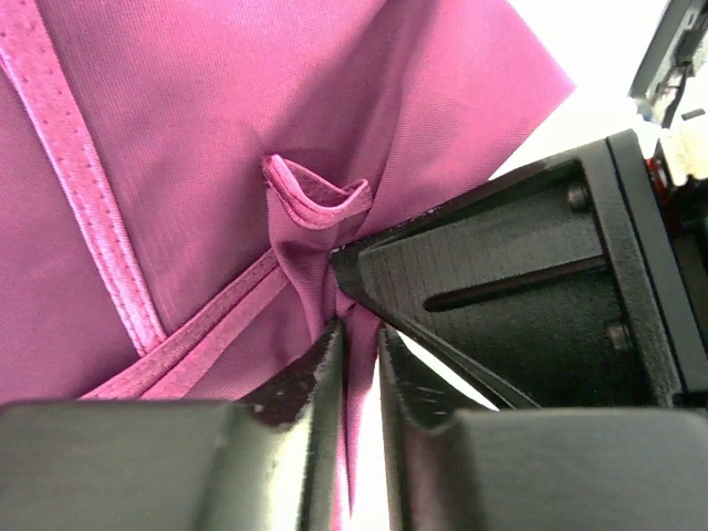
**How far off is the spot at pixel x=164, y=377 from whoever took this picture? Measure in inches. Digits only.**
4.6

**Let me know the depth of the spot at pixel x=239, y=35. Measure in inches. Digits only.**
4.1

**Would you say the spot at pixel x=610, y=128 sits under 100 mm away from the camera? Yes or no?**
no

